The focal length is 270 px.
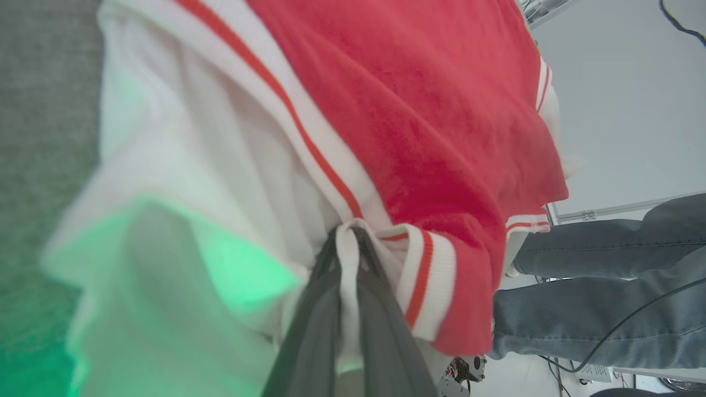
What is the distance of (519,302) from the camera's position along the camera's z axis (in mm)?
528

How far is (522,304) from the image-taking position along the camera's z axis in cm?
52.2

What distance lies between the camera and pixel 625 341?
1.361ft

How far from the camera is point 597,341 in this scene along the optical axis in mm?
435

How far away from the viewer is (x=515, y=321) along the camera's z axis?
51.3 centimetres

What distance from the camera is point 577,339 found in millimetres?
453
